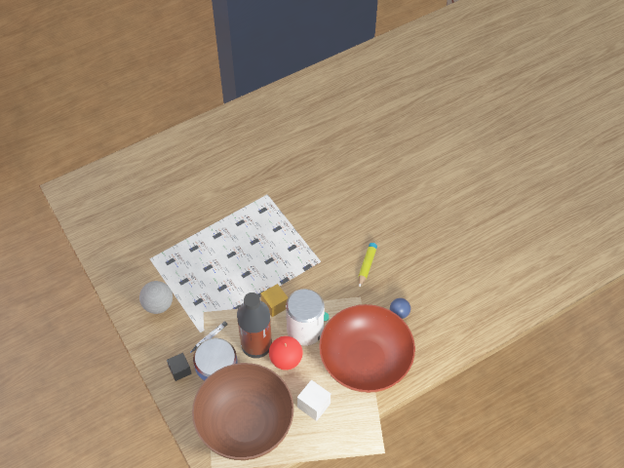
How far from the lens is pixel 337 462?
8.858 feet

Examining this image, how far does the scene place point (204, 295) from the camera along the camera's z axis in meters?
1.93

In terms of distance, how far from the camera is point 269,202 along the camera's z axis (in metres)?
2.06

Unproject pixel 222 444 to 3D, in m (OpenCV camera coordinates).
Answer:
(-0.167, 0.394, 1.746)

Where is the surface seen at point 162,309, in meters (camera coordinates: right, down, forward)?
(-0.301, 0.152, 1.873)

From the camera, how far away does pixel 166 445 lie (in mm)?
2726

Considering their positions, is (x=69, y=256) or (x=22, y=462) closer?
(x=22, y=462)

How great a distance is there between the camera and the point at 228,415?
1.79 metres

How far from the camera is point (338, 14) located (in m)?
2.97

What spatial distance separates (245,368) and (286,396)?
0.10m

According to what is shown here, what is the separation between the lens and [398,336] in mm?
1859

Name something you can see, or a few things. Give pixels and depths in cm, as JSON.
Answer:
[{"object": "block", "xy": [178, 367], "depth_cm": 180.7}]

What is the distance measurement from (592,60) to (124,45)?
6.334 ft

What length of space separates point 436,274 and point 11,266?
1.65 m

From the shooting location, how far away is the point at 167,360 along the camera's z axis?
1.81m

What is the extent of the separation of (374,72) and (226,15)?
2.149 ft

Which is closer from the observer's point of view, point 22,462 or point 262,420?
point 262,420

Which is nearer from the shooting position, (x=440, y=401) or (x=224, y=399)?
(x=224, y=399)
